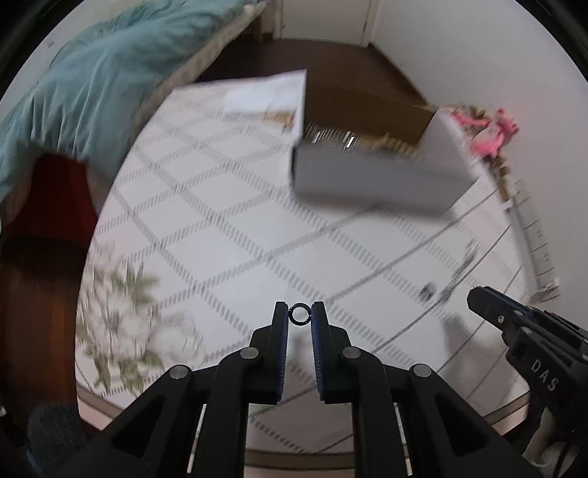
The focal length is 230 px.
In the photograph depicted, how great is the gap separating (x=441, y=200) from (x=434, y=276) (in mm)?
81

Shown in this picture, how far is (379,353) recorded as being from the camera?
0.540ft

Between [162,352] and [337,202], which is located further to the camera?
[337,202]

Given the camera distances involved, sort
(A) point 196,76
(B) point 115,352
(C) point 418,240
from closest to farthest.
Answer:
(B) point 115,352
(C) point 418,240
(A) point 196,76

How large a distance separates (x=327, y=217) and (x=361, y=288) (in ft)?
0.239

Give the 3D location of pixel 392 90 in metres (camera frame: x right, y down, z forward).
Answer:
(0.648, -1.000, 1.205)

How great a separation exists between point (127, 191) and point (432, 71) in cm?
153.9

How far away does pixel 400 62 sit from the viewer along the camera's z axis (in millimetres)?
1224

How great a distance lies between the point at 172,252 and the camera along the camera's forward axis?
19.2 cm

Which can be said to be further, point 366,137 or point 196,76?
point 196,76

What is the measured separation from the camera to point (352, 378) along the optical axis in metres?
0.062

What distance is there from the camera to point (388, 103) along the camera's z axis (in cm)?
22.7

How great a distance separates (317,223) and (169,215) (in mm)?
148

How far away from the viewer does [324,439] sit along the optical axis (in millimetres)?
131

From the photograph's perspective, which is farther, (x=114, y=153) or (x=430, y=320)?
(x=114, y=153)

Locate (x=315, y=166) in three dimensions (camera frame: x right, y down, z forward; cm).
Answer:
(1.8, -6.0, 18.4)

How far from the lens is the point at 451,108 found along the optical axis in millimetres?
704

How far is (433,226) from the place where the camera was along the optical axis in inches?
8.72

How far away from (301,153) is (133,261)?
18.6 cm

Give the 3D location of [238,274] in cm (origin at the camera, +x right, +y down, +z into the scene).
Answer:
(-4.7, 2.9, 18.8)

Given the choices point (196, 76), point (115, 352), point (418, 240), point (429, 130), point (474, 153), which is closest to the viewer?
point (115, 352)

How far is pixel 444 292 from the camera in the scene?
0.622 ft

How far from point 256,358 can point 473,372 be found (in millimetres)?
236
